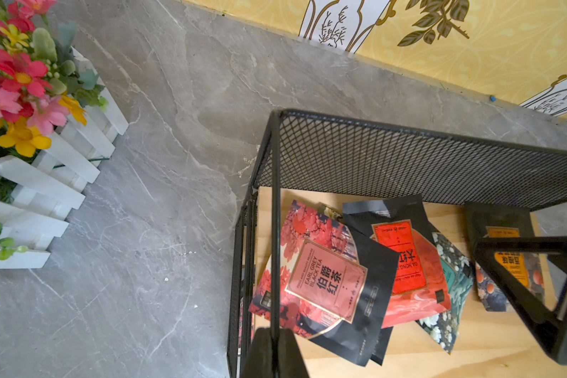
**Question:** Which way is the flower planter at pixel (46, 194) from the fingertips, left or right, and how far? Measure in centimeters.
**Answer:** Left: 23.3 centimeters

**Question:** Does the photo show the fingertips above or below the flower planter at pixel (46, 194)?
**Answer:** Below

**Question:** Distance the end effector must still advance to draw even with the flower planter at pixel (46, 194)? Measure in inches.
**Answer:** Around 6.5 inches

